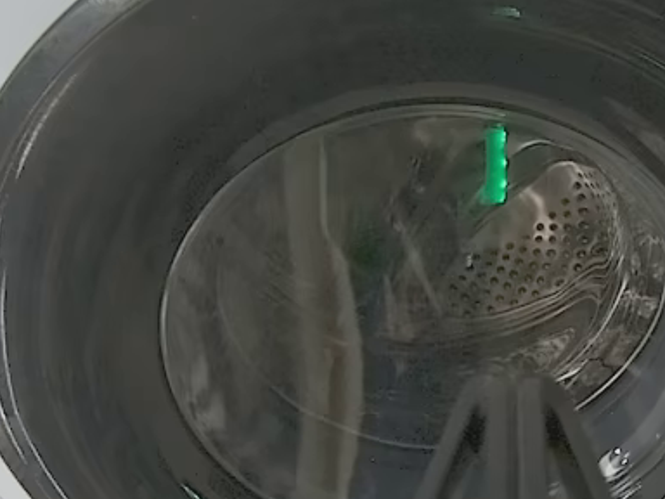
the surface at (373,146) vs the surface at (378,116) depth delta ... 0.067 m.
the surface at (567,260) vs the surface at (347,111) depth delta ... 0.103 m.
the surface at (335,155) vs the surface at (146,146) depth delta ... 0.062 m.
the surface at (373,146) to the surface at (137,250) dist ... 0.123 m.
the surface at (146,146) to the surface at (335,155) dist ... 0.099 m.
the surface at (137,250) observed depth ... 0.409 m.
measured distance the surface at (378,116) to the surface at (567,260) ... 0.164 m.
